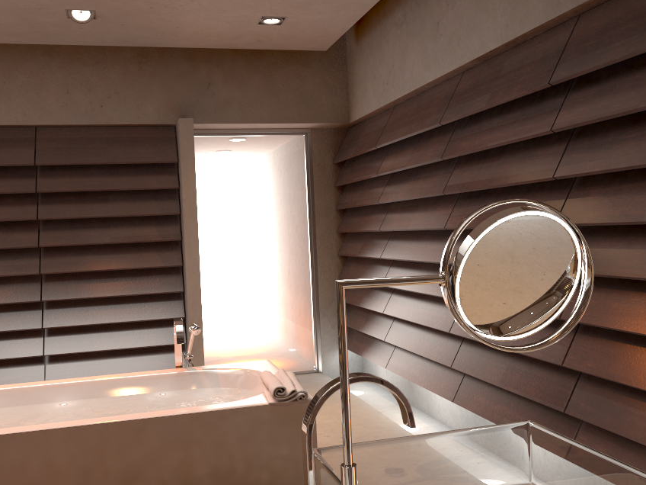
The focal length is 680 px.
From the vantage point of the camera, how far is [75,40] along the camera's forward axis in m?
4.41

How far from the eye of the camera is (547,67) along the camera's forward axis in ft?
9.25

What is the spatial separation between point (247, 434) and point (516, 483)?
1569 millimetres

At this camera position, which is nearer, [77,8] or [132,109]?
[77,8]

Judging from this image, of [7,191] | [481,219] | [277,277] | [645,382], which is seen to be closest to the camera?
[645,382]

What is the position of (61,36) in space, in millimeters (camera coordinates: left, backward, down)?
(1705, -4328, -1338)

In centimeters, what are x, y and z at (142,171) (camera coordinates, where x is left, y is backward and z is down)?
(132, -489, -52)

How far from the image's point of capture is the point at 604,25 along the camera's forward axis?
2.55 m

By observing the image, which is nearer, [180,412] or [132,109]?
[180,412]

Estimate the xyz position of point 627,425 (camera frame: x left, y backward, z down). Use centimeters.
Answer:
(-108, -245, 65)

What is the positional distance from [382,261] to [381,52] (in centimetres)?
146

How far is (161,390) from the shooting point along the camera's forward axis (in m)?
3.29

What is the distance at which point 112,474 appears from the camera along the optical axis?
2.48 m

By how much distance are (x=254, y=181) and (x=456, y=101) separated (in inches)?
87.6

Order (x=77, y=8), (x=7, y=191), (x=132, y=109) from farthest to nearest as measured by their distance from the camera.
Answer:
(x=132, y=109) → (x=7, y=191) → (x=77, y=8)

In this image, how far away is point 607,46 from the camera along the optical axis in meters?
2.46

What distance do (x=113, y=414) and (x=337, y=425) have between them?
1.56 meters

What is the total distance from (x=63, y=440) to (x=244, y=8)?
8.67 feet

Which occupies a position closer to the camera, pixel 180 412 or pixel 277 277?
pixel 180 412

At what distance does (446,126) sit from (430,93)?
0.35 m

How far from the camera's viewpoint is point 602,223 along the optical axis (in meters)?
2.49

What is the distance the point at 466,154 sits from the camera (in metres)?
3.65

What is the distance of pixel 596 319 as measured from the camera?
101 inches
